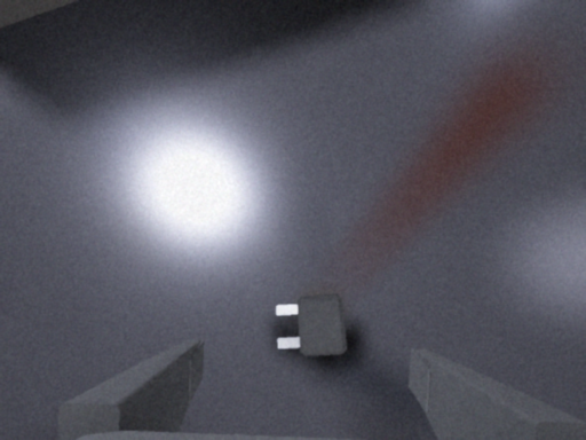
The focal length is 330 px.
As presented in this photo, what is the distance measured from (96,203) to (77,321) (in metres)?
0.095

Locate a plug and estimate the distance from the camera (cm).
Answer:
[317, 325], 21.7 cm

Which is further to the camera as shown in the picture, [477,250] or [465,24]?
[465,24]

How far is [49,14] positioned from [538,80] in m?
0.465

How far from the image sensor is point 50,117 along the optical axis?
0.302 meters

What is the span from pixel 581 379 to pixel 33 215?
43.0 centimetres

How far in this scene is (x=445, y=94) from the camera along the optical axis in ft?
0.910

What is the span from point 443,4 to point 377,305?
0.909 ft

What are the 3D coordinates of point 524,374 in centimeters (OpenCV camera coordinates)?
(15.6, 10.4, 22.1)

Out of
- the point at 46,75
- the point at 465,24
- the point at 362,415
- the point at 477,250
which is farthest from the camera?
the point at 46,75

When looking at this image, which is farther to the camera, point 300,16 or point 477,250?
point 300,16

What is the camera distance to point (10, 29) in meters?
0.333

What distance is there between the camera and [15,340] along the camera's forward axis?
25.3 centimetres

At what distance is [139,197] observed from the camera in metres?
0.275

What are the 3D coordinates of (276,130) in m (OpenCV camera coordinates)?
(-0.014, -0.077, 0.281)

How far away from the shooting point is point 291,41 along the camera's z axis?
0.303 m

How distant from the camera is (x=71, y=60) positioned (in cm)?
31.7

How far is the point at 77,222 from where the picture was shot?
274mm
